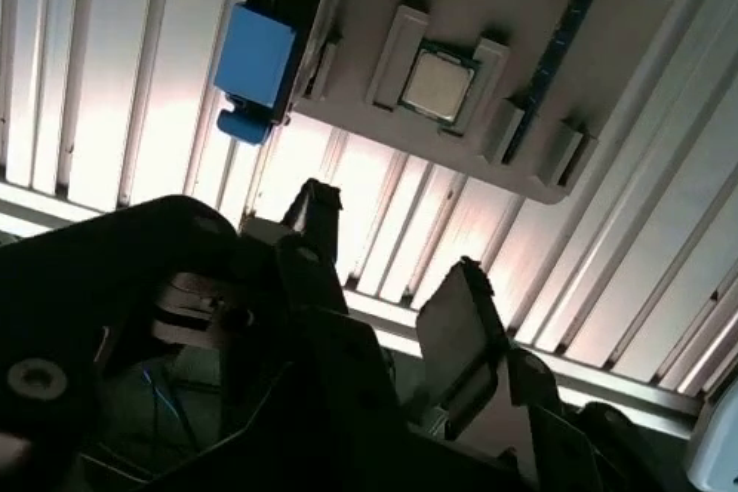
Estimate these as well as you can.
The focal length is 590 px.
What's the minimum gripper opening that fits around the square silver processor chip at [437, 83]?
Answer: Approx. 3.2 cm
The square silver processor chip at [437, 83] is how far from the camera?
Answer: Approx. 32.5 cm
